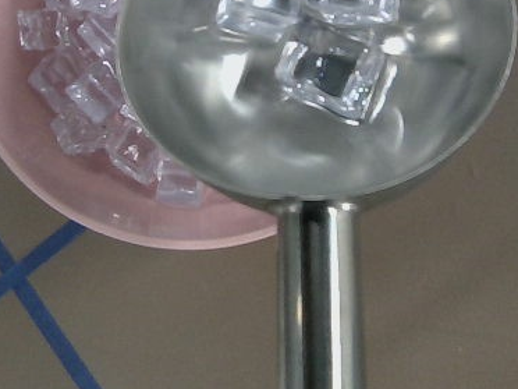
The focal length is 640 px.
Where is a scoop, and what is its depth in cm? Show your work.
Location: (201, 88)
Opposite edges: (119, 48), (462, 143)
Size in pixels = sqrt((462 - 119)**2 + (143 - 48)**2) = 356 px
True size ~ 7.9 cm
Depth = focal length * true size / size in pixels = 640 * 7.9 / 356 = 14.2 cm
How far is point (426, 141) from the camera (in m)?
0.136
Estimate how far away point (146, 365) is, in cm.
34.3
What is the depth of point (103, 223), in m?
0.257
